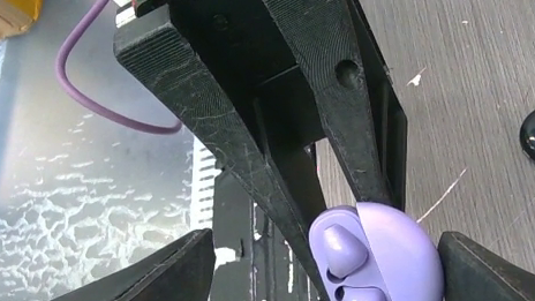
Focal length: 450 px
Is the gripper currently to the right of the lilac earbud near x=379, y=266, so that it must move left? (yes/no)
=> no
